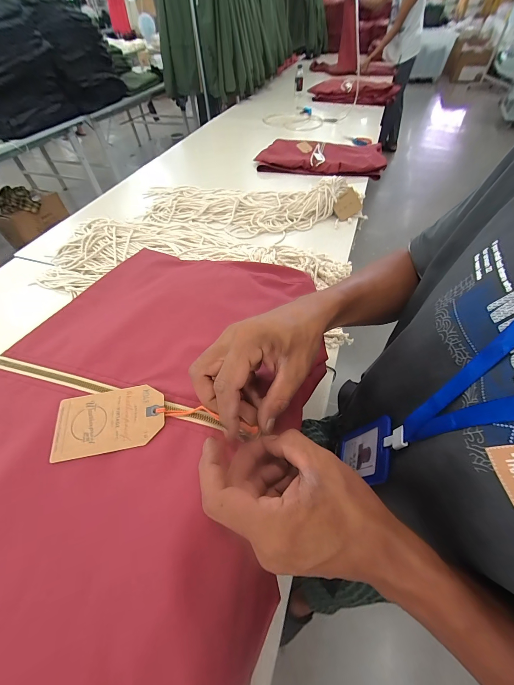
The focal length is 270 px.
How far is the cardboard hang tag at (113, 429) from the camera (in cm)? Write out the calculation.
Edges: (53, 433), (163, 411)
Actual size ≈ 10.6 cm
Size in the image = √((163 − 53)² + (433 − 411)²) = 112 px
Depth = focal length × actual size ÷ size in the image = 270 × 10.6 ÷ 112 = 25.6 cm
